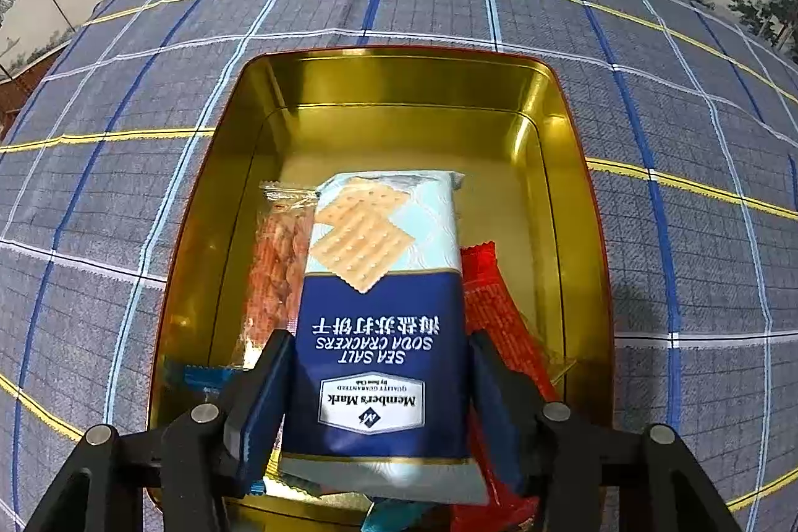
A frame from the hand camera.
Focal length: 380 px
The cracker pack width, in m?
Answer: 0.047 m
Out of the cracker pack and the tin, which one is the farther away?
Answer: the tin
